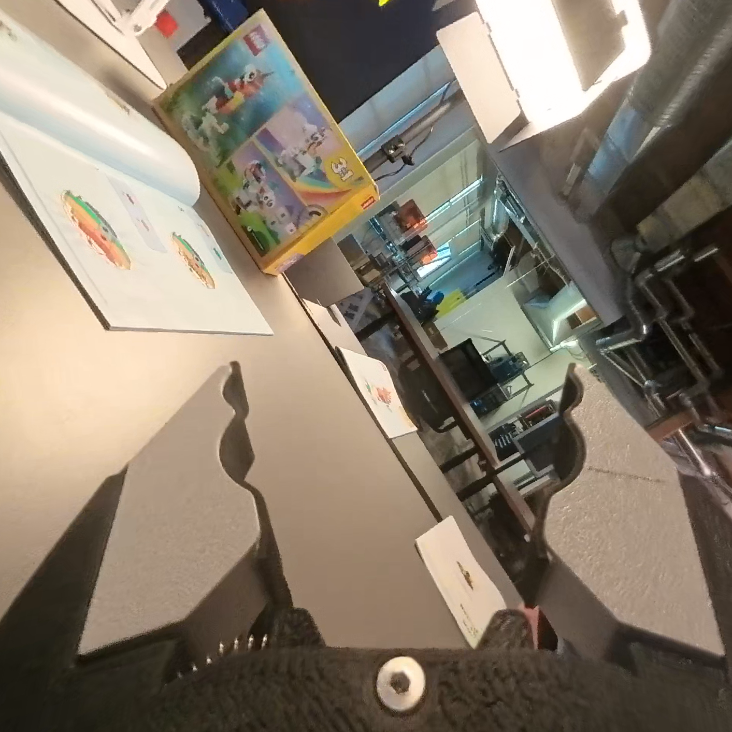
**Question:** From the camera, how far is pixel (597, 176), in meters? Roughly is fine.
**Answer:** 3.81

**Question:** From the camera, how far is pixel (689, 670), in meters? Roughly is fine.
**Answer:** 0.05

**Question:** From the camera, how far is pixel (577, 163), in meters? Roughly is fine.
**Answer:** 4.15

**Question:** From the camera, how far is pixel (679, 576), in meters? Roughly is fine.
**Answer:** 0.06

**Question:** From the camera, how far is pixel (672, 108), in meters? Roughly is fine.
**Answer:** 2.58

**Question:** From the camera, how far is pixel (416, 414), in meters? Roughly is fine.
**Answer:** 3.01

